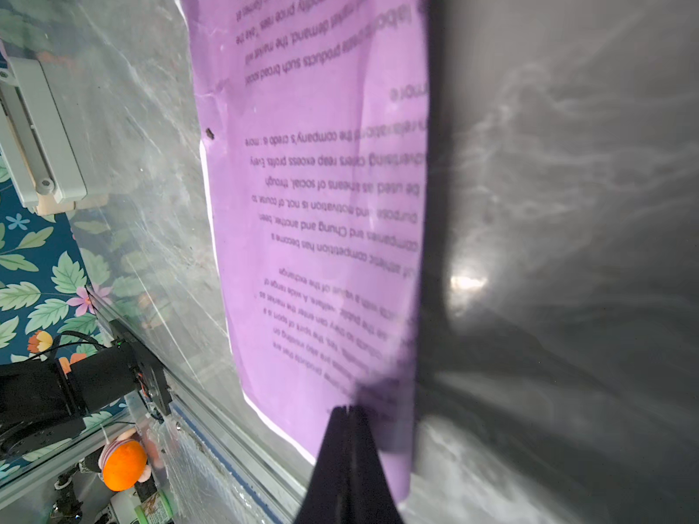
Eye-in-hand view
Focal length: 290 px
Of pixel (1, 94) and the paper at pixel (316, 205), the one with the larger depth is pixel (1, 94).
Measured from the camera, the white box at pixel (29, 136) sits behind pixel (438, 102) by 24 centimeters.
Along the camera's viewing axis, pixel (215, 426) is 26 centimeters out.
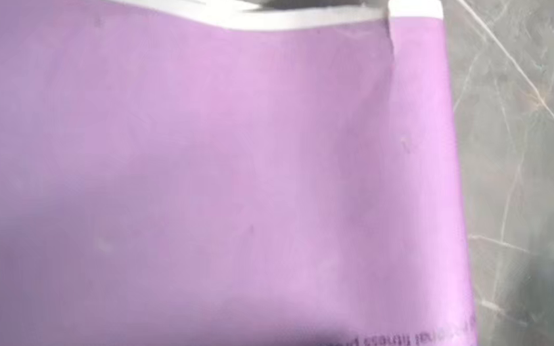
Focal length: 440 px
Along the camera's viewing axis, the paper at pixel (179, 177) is 8 centimeters out.
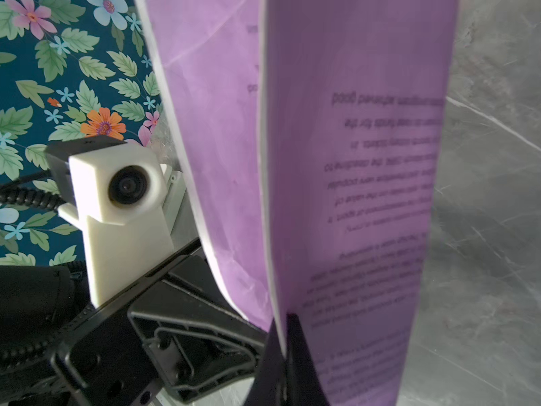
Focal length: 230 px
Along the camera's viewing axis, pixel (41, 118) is 51 centimeters out.
